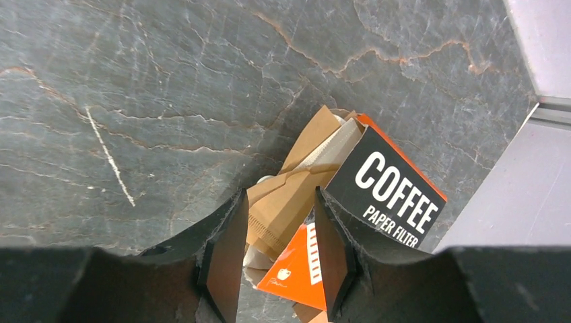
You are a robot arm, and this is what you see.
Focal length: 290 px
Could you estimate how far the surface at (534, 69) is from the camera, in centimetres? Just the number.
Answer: 34.2
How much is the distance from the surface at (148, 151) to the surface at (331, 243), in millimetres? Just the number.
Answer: 145
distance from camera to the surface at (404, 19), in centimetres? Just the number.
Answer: 23.8
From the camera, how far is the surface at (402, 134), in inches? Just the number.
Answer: 11.0
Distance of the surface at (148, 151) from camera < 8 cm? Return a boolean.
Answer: False
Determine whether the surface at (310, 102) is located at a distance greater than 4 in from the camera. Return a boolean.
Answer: True
